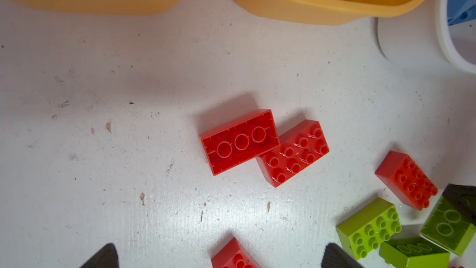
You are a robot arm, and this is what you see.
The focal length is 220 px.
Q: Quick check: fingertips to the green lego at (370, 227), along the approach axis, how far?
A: about 10.0 cm
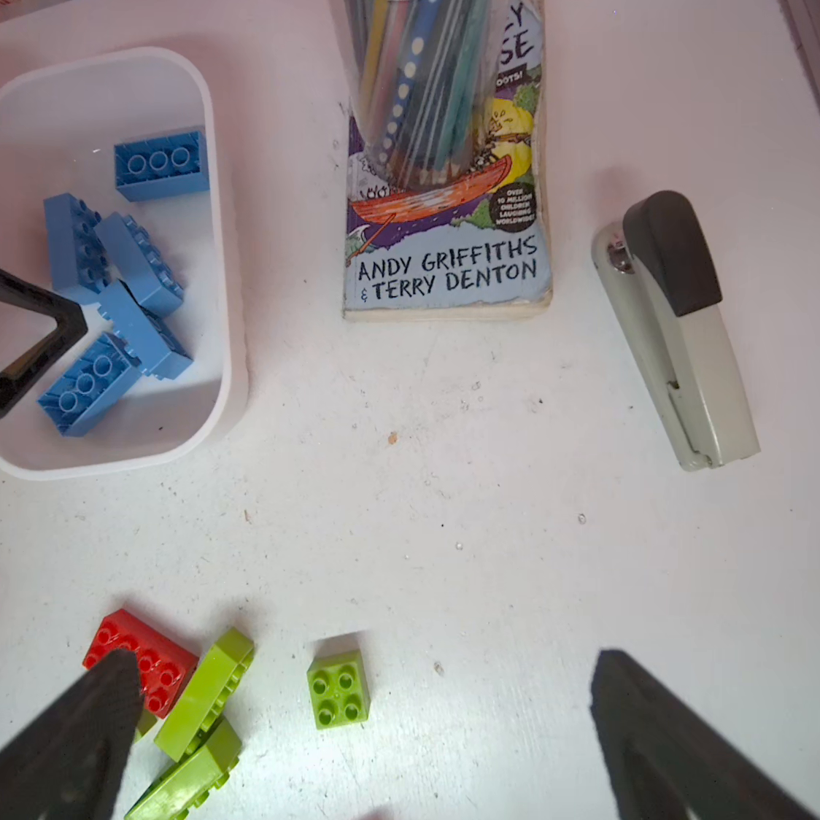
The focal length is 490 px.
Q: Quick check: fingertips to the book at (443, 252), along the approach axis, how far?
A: about 25.5 cm
